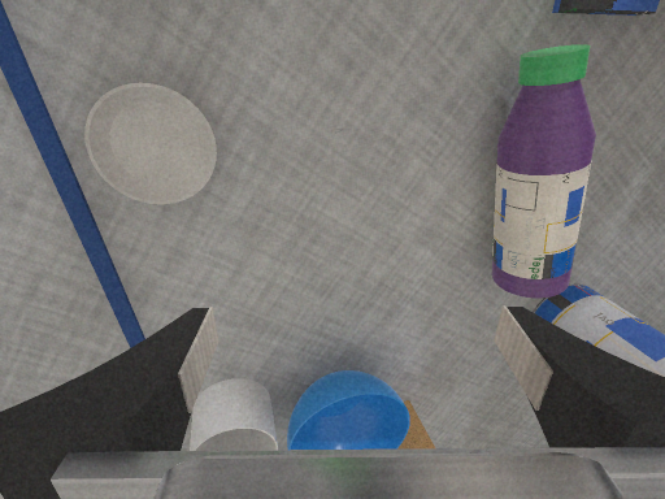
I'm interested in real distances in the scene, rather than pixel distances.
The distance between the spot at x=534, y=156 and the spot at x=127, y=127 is 8 inches.
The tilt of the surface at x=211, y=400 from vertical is 1 deg.
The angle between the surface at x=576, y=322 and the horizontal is 90 deg.
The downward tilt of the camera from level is 58 deg.
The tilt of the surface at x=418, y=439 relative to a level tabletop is 90 deg.
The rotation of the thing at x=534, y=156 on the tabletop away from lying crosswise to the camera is 79 deg.
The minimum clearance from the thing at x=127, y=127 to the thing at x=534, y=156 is 6 inches.
